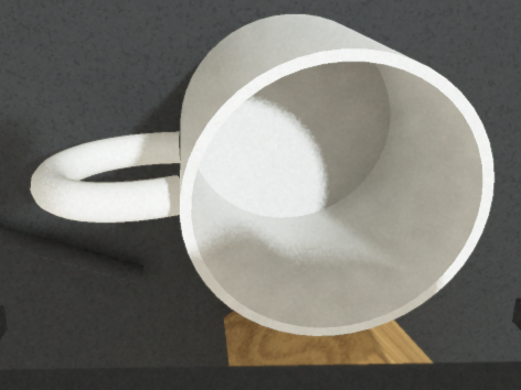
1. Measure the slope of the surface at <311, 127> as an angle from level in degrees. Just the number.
0
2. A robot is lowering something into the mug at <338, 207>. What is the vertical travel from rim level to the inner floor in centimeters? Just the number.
6
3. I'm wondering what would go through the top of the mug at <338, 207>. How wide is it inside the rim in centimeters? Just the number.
7
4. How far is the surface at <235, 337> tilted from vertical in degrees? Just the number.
0
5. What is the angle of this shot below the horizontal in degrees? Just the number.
64
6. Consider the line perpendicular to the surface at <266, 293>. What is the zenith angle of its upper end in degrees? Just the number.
90
